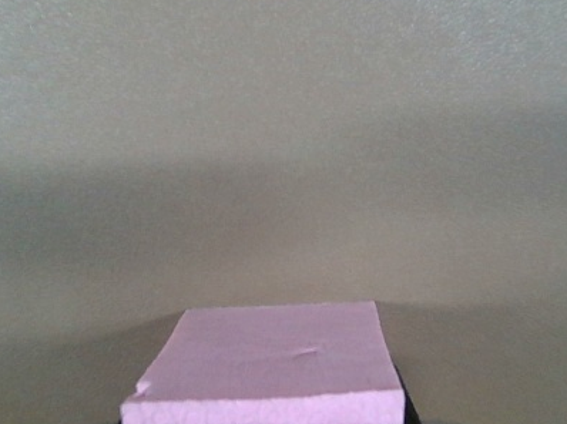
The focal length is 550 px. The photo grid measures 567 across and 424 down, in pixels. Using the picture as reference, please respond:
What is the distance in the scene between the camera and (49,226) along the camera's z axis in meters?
0.175

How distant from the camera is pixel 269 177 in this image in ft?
0.554

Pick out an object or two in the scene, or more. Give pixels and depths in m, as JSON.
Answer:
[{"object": "lilac cube", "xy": [267, 390], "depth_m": 0.123}]

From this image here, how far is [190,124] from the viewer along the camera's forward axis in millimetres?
166

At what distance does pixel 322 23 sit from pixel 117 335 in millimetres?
117

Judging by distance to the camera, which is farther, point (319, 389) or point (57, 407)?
point (57, 407)

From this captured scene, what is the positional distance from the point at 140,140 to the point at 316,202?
0.186 feet

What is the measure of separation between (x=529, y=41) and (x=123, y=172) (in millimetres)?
128

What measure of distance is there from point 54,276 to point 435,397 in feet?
0.424

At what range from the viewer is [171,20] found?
16.0 cm

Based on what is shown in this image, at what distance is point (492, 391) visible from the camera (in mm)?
182

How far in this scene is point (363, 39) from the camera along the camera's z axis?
0.522ft

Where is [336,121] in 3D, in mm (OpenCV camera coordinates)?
(16, -27, 164)

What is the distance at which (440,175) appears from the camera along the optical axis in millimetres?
167

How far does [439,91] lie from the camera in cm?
16.1

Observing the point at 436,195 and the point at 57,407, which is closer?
the point at 436,195

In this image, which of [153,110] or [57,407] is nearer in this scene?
[153,110]

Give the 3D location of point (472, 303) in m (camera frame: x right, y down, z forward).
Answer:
(0.061, 0.029, 0.175)
